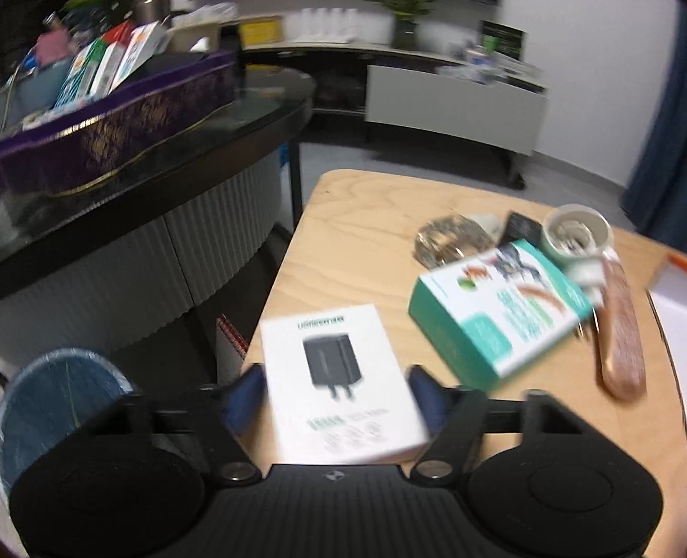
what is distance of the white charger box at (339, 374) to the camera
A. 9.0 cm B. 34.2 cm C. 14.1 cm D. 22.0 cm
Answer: C. 14.1 cm
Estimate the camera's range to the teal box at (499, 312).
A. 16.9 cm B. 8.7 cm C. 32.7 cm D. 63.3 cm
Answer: A. 16.9 cm
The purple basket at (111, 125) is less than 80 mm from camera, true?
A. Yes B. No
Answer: B. No
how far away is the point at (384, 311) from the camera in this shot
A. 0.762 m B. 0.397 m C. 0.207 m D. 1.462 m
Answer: C. 0.207 m
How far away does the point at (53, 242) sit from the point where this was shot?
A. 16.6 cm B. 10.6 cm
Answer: A. 16.6 cm
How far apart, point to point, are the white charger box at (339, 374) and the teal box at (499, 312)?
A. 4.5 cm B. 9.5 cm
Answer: B. 9.5 cm
